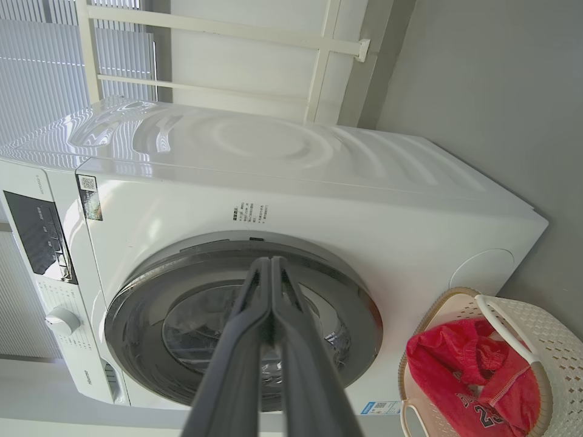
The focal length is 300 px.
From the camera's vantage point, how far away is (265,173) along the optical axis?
16.29 inches

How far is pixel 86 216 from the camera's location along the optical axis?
15.31 inches

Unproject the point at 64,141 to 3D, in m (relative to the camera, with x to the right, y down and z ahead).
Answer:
(-0.346, -0.117, 0.411)

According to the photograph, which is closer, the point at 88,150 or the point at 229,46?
the point at 88,150

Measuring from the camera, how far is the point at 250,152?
481mm

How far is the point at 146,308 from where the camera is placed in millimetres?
436

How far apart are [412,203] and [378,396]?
47.1 centimetres

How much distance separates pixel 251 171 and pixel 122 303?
0.27 meters

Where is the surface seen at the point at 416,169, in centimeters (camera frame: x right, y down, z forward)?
(21.2, -8.3, 52.6)

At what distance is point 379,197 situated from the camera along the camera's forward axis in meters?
0.41

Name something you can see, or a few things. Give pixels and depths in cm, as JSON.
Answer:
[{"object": "white washing machine", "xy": [249, 182], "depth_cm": 39.1}, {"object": "grey floor", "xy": [541, 91], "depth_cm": 50.6}, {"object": "cream basket", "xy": [572, 363], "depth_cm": 34.0}, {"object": "red clothes", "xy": [455, 376], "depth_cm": 46.7}]

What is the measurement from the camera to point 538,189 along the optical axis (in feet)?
1.65

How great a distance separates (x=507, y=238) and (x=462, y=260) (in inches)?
2.65

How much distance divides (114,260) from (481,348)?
22.70 inches

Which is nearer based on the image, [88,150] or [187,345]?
[88,150]

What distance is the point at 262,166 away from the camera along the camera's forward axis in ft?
1.43

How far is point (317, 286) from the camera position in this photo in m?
0.42

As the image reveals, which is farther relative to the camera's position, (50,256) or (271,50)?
(271,50)
